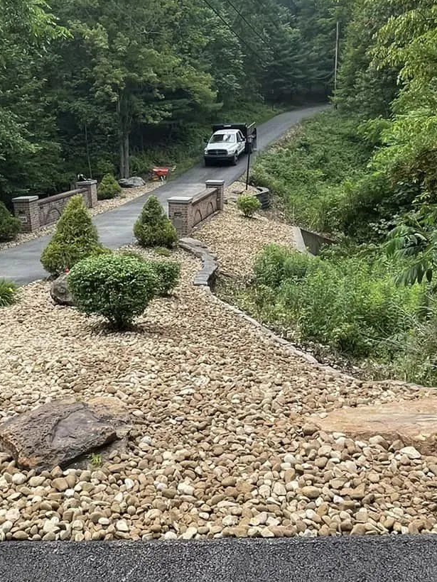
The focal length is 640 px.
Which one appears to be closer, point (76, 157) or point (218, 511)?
point (218, 511)

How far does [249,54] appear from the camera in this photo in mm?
34237

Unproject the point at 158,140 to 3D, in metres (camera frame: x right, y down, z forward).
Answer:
(-2.81, -7.01, 28.50)

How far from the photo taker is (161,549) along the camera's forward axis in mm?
2680

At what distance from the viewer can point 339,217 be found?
13257 mm

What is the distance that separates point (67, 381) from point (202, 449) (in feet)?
4.86

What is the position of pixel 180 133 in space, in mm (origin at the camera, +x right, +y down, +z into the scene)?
(-1863, -7536, 29351)

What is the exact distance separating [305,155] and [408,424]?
21.1 metres

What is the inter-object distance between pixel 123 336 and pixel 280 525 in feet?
10.6

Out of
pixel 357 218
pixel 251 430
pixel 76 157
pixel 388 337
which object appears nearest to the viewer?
pixel 251 430

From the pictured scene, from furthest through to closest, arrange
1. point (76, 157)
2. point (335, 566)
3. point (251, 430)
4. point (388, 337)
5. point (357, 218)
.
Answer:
point (76, 157) > point (357, 218) > point (388, 337) > point (251, 430) > point (335, 566)

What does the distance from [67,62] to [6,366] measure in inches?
713

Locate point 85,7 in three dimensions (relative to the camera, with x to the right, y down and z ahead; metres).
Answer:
(-4.38, -9.36, 19.73)

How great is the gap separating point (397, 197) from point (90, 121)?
45.3 ft

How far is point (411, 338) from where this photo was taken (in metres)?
5.42

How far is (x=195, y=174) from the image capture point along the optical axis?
23534 mm

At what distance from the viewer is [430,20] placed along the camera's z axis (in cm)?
1123

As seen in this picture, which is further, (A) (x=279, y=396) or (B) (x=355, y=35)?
(B) (x=355, y=35)

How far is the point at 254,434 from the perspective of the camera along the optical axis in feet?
11.7

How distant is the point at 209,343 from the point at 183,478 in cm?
256

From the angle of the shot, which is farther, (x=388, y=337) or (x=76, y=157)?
(x=76, y=157)

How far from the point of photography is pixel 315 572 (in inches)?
100

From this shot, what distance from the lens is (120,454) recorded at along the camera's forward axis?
334 centimetres
